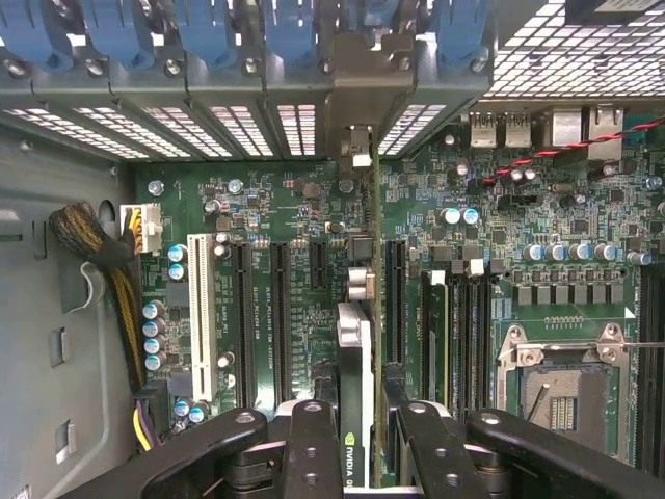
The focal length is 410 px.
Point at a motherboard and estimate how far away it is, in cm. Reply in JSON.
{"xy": [509, 276], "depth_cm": 22.5}
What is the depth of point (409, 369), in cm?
22.5
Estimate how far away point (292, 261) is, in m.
0.220
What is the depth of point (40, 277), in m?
0.151
